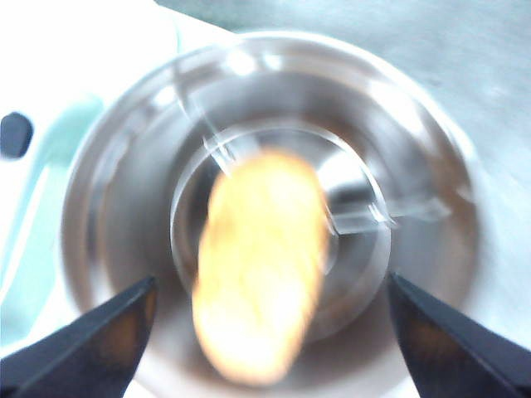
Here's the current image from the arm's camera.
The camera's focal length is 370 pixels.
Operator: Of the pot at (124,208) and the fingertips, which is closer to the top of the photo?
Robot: The pot at (124,208).
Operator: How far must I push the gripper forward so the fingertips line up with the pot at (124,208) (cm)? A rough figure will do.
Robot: 5
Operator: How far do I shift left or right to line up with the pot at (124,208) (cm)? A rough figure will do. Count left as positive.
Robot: 7
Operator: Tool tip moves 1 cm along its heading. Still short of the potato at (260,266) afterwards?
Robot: Yes.
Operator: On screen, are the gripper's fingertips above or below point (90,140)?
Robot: Below.
